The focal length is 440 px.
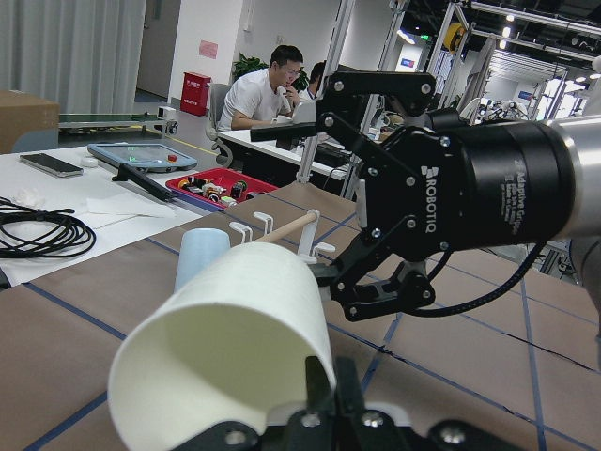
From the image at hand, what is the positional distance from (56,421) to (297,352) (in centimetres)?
36.4

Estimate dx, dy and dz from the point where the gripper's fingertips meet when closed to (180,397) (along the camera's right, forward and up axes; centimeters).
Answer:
(-6.4, 2.2, -1.4)

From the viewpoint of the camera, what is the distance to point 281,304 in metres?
0.155

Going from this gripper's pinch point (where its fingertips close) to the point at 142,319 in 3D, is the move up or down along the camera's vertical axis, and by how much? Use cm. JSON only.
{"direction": "down", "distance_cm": 7.1}

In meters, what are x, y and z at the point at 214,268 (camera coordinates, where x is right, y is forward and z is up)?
(-0.038, 0.189, -0.018)

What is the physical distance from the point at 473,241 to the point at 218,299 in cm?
15.3

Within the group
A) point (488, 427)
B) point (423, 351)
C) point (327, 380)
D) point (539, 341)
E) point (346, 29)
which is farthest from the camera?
point (346, 29)

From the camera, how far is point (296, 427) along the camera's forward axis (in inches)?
4.32

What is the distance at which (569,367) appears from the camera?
0.780 metres

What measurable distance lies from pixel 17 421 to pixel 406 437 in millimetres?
454

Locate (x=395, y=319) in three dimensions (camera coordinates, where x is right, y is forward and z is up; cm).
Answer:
(16.7, 78.2, -16.6)

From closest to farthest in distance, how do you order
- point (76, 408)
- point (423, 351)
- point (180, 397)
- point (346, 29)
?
point (180, 397)
point (76, 408)
point (423, 351)
point (346, 29)

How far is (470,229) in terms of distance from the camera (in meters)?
0.237

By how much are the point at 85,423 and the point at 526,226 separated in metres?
0.442

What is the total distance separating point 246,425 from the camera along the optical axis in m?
0.109

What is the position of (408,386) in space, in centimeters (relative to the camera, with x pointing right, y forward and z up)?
(15.0, 62.2, -22.7)

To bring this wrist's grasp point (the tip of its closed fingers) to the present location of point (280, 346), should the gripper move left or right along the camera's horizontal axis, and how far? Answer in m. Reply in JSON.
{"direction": "left", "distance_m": 0.023}

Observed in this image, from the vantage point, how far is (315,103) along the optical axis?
0.755ft

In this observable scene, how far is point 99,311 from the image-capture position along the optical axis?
0.598 metres

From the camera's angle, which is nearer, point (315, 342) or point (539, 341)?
point (315, 342)

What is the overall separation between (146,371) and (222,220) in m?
0.830

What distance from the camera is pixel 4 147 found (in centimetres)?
264.6

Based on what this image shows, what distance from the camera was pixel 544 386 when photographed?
2.318 feet

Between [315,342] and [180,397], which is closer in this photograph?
[315,342]

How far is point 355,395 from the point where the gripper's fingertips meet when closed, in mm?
33

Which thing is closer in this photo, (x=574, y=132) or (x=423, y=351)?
(x=574, y=132)

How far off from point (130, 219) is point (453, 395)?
804 millimetres
